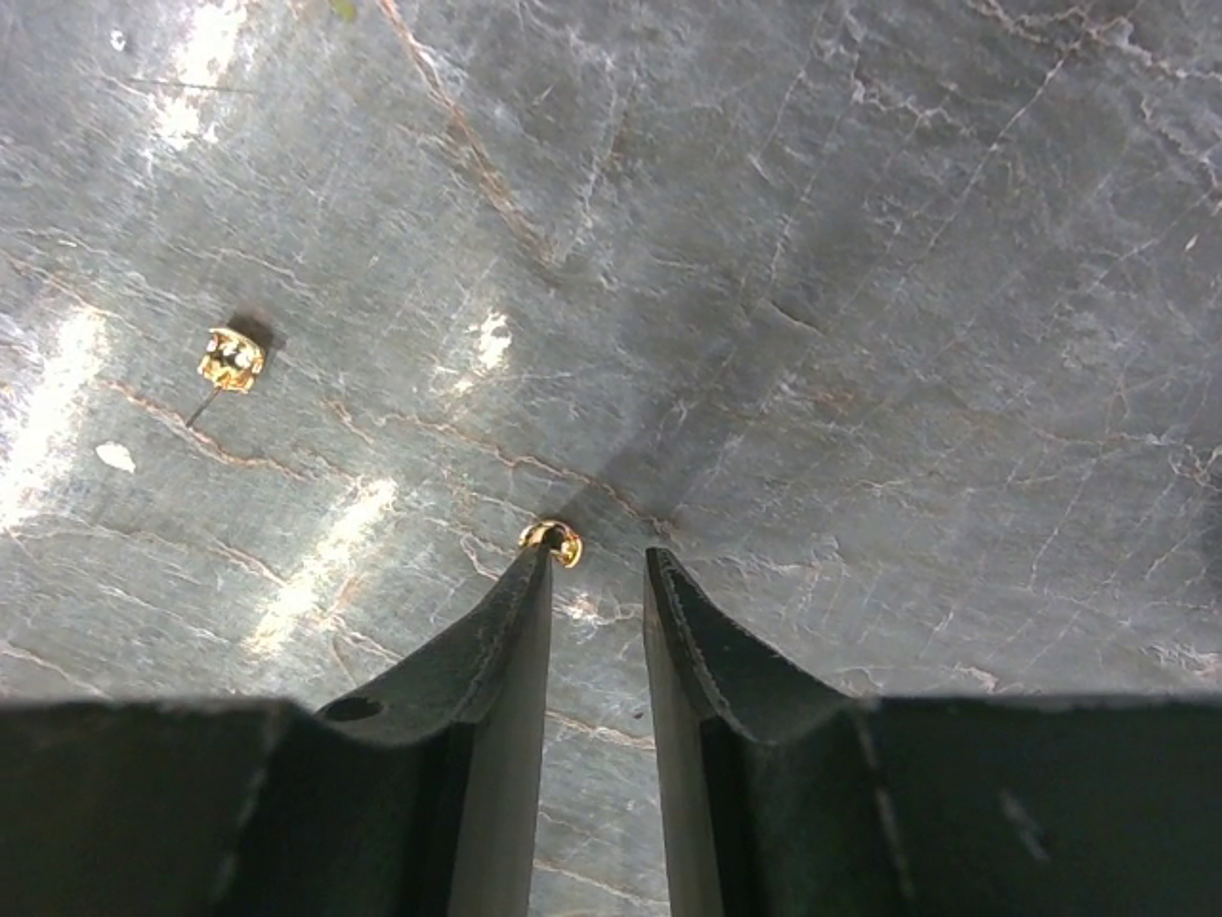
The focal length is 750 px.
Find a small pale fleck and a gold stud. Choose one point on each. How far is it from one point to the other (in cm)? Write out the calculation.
Small pale fleck: at (111, 453), depth ≈ 14.7 cm
Gold stud: at (548, 533), depth ≈ 15.4 cm
Gap in the image plane ≈ 8.8 cm
Depth gap = 15.4 − 14.7 = 0.7 cm
Distance = √(gap in the image plane² + depth gap²) = √(8.8² + 0.7²) = 8.8 cm
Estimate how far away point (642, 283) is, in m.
0.124
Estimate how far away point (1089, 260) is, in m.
0.118
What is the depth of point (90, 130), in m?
0.113
